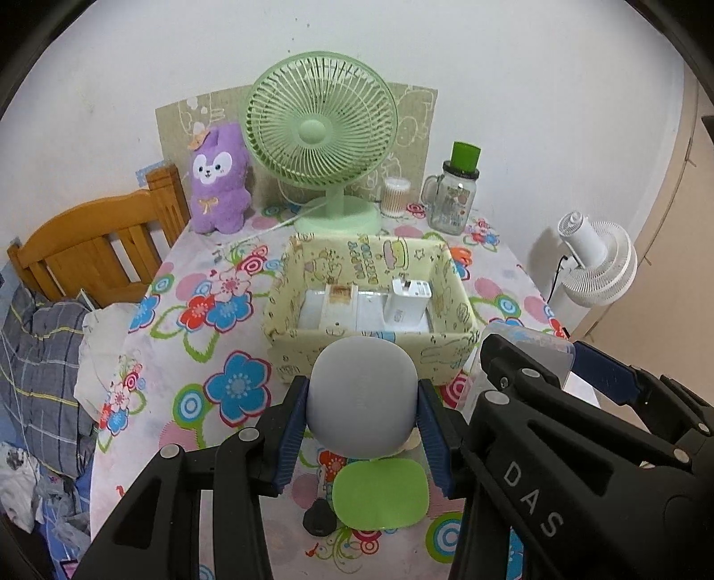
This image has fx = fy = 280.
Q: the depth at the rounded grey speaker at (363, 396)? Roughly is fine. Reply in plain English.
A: Close to 11 cm.
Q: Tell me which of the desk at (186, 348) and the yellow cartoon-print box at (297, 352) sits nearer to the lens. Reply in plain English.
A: The yellow cartoon-print box is in front.
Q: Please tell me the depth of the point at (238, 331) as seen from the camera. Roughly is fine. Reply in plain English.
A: 34 cm from the camera.
